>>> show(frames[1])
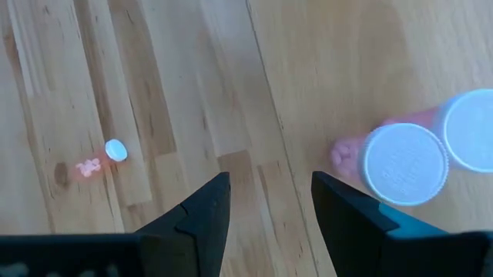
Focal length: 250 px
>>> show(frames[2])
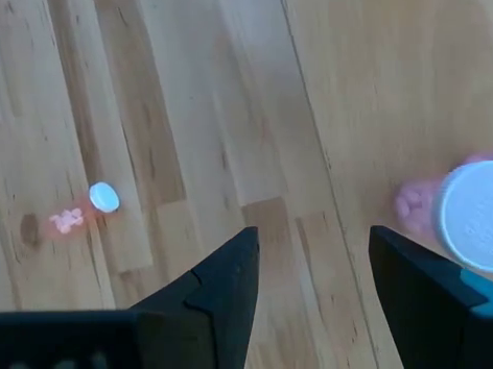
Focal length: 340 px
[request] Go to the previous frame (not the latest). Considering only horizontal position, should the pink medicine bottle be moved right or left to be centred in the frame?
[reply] right
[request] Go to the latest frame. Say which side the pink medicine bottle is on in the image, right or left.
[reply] left
